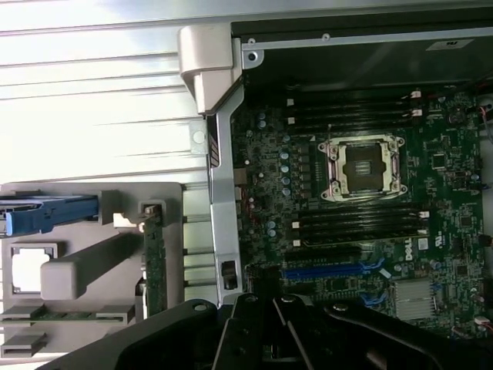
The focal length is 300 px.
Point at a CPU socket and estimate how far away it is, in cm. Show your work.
Location: (363, 171)
Edge pixels: (327, 170), (398, 165)
Span in the image = √((398 − 327)² + (170 − 165)²) = 71 px
True span ≈ 8.3 cm
Distance from the camera = focal length × true span / span in the image = 300 × 8.3 / 71 = 35.1 cm
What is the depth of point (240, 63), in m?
0.201
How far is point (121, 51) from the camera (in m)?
0.363
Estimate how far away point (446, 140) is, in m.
0.352
